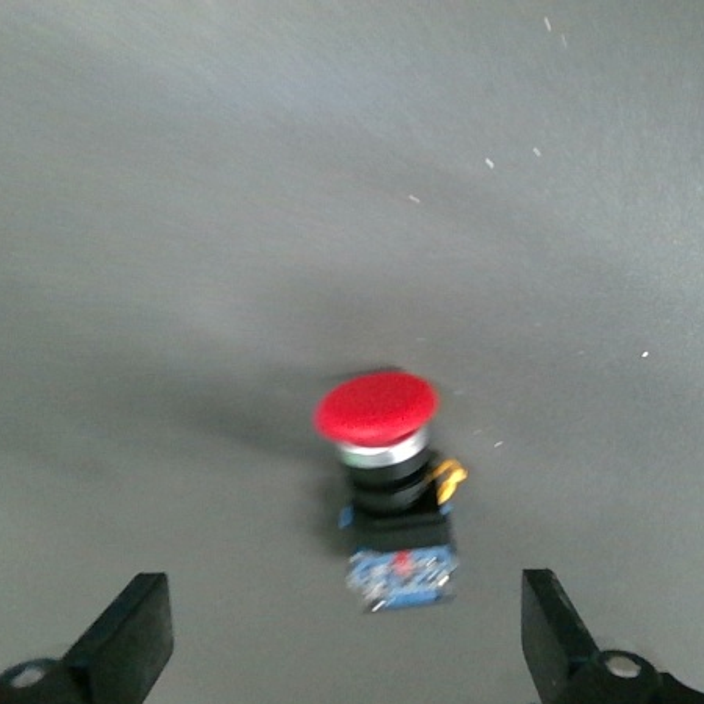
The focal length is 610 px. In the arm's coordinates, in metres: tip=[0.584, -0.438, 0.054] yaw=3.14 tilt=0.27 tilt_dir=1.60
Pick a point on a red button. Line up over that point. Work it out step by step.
Red button: pixel (385, 477)
Going straight down, the gripper lands at: (354, 529)
Offset right in the picture ≈ 0.010 m
Offset up in the picture ≈ 0.020 m
Picture right, in the arm's axes = (cos(yaw), sin(yaw)) = (cos(3.14), sin(3.14)) = (-1.000, 0.002)
Picture up, in the arm's axes = (-sin(yaw), cos(yaw)) = (-0.002, -1.000)
Move = offset right * picture right + offset up * picture up = 0.010 * (-1.000, 0.002) + 0.020 * (-0.002, -1.000) = (-0.010, -0.020) m
New position = tip + move = (0.584, -0.438) + (-0.010, -0.020) = (0.574, -0.458) m
Distance to move = sqrt((-0.010)^2 + (-0.020)^2) = 0.022 m
Lined up already (within 0.02 m)? 0.022 >= 0.02, so no
